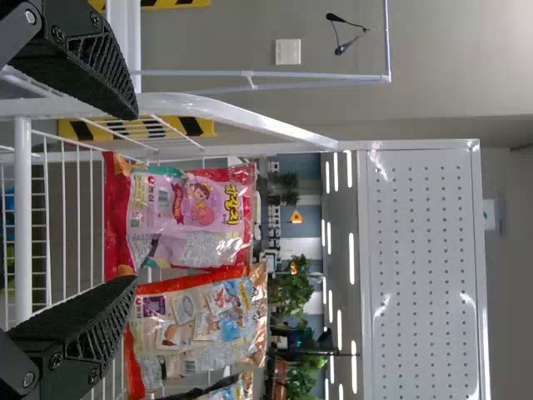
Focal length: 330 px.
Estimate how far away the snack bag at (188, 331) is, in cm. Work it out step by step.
Physical span ≈ 20.0 cm
Opposite edges: (125, 344), (265, 317)
Span in pixels = √((265 − 125)² + (344 − 317)²) = 143 px
Distance = focal length × physical span / span in pixels = 330 × 20.0 / 143 = 46.2 cm
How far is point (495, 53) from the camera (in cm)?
147.1
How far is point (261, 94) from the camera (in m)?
1.542
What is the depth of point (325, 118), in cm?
152.6
